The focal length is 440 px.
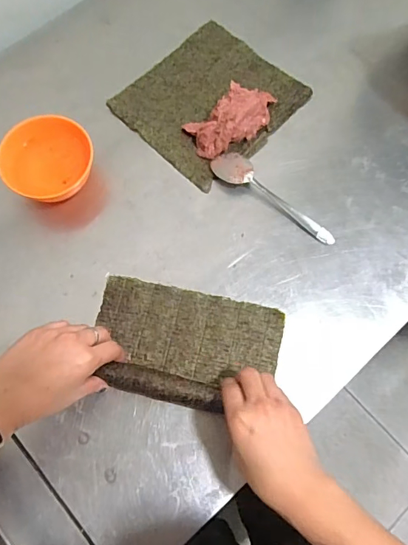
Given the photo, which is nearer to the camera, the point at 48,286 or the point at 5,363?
the point at 5,363

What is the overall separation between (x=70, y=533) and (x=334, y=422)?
931 mm

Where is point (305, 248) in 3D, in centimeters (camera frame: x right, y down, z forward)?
(11.8, -2.8, 51.2)

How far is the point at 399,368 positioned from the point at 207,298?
37.92 inches

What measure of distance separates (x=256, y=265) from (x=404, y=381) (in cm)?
94.4

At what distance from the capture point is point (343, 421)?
1.20 m

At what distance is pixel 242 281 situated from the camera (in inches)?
19.55

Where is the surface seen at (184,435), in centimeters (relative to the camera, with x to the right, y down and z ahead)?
(-2.0, 16.5, 44.4)

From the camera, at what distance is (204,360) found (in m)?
0.47

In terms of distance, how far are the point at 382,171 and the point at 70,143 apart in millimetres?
377

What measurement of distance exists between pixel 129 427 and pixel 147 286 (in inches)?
5.88

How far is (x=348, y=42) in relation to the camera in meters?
0.60

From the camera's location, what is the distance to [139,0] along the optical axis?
0.64m

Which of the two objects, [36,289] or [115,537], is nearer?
[115,537]

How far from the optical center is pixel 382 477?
3.810 ft

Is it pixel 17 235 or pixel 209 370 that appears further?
pixel 17 235

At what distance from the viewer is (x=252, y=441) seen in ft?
1.20

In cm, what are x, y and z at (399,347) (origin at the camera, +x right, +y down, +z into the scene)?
(55.7, 21.4, 125.3)

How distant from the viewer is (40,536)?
421mm

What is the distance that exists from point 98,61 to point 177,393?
44.5 centimetres

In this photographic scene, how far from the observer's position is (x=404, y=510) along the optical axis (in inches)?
44.64

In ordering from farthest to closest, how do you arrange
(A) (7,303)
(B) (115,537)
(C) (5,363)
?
(A) (7,303) → (B) (115,537) → (C) (5,363)

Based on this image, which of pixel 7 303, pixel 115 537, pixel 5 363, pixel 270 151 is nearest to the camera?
pixel 5 363
